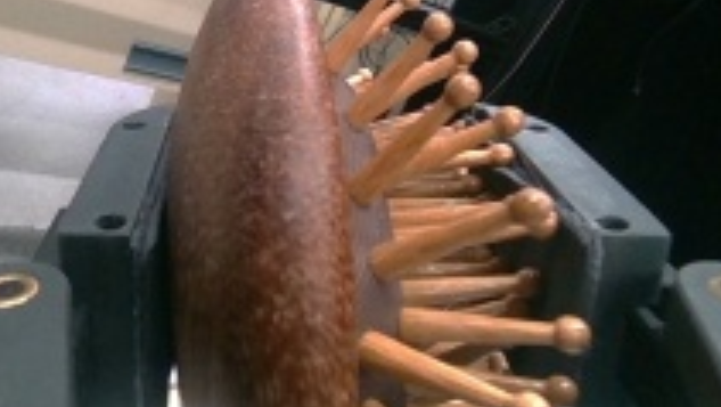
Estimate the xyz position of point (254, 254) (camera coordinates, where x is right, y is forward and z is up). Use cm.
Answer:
(-1.0, 7.1, -0.5)

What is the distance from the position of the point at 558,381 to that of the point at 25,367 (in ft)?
0.187

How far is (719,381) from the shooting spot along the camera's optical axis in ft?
0.231

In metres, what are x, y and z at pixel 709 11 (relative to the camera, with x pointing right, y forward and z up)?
(0.592, 1.335, 0.332)

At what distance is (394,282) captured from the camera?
3.74 inches

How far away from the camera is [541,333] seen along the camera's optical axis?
89mm

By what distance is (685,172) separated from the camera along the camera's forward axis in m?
1.366

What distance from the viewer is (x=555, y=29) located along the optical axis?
1334 millimetres

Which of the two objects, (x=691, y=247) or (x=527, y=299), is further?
(x=691, y=247)

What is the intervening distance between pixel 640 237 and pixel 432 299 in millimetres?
25

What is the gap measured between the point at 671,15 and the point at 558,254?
143.0 cm

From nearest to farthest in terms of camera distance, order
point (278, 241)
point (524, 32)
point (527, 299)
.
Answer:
1. point (278, 241)
2. point (527, 299)
3. point (524, 32)

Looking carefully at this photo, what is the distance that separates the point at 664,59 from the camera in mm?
1393

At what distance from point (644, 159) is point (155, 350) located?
4.722ft

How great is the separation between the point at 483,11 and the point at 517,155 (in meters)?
1.293

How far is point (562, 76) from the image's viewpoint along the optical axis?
4.620ft

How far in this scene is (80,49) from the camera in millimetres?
1311

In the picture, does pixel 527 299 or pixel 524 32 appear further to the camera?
pixel 524 32

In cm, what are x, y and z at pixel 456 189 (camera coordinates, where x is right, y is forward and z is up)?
(1.4, 11.4, 0.2)

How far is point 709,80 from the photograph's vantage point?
52.67 inches

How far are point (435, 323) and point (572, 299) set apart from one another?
1.6 cm

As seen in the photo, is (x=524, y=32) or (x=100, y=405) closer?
(x=100, y=405)

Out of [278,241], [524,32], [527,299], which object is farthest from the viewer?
[524,32]
